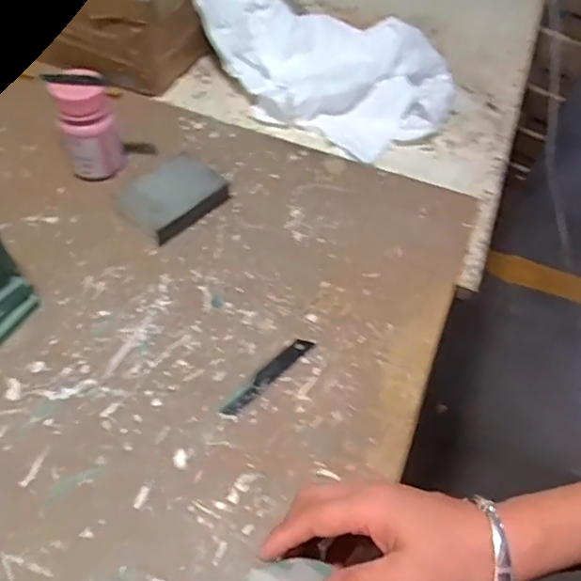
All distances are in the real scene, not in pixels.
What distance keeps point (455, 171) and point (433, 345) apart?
11.03 inches

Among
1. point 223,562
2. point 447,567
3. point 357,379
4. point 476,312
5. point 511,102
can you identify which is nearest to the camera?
point 447,567

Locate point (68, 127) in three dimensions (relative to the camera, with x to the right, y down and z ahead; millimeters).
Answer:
(-218, -160, 557)

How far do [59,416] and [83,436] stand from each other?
0.03 m

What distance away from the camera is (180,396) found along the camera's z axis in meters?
0.46

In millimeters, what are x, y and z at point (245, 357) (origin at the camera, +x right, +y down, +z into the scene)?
(-38, 57, 485)

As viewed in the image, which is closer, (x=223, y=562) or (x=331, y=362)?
(x=223, y=562)

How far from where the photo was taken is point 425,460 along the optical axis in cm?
135.9

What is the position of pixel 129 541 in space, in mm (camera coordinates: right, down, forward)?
(-110, 172, 388)

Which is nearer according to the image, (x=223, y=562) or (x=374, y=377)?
(x=223, y=562)

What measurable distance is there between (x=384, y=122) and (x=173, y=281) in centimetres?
35.8

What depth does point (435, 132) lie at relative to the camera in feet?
2.37

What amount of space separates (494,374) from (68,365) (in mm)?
1296

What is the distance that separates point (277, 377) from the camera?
47.3 cm

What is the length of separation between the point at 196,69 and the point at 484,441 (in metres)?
1.09

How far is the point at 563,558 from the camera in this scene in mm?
307

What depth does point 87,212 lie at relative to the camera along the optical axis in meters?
0.58

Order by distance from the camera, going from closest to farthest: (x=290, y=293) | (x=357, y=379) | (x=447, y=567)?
(x=447, y=567) < (x=357, y=379) < (x=290, y=293)

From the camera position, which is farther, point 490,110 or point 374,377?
point 490,110

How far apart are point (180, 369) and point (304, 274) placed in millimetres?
153

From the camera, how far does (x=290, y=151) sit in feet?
2.17

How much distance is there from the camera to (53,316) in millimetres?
496

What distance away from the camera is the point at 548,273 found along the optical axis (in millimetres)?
1756
